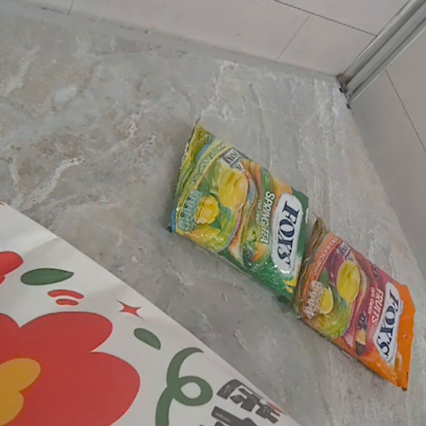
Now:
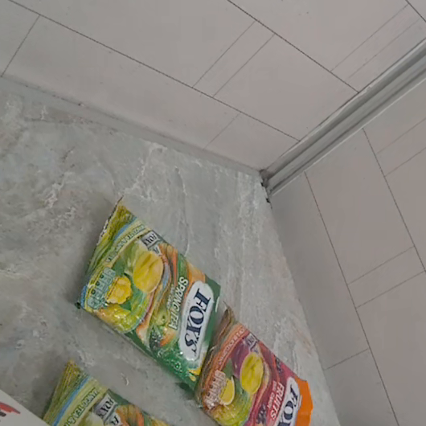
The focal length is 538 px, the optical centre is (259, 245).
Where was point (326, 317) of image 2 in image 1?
[422, 220]
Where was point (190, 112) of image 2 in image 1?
[258, 22]
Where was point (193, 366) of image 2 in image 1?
[288, 278]
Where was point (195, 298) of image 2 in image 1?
[284, 211]
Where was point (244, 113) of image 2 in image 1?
[314, 15]
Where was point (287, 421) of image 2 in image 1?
[389, 326]
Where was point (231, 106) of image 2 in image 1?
[299, 9]
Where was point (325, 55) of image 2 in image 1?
out of view
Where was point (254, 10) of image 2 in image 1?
out of view
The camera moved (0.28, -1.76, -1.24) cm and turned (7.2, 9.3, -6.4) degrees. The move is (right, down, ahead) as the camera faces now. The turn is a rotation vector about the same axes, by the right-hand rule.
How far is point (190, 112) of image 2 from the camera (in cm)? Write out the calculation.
Same point in image 1: (258, 22)
Lens distortion: small, but non-square pixels can throw off triangulation
Estimated depth ≈ 75.8 cm
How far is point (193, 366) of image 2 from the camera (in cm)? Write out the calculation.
Same point in image 1: (288, 278)
Lens distortion: small, but non-square pixels can throw off triangulation
Estimated depth ≈ 58.2 cm
